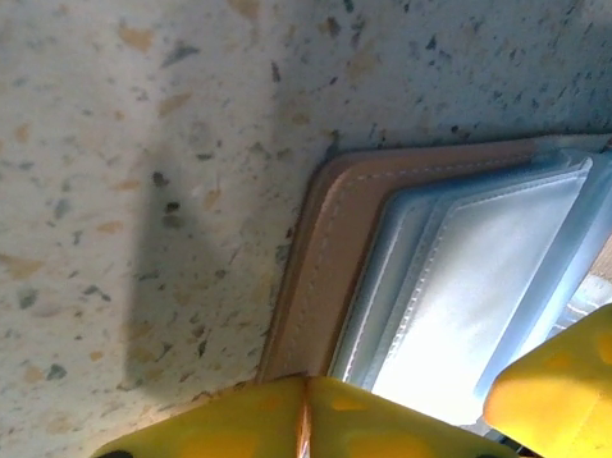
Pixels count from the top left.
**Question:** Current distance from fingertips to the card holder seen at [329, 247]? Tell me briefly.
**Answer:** 3.5 cm, roughly.

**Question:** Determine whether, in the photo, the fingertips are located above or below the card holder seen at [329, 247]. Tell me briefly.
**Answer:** In the photo, the fingertips are below the card holder seen at [329, 247].

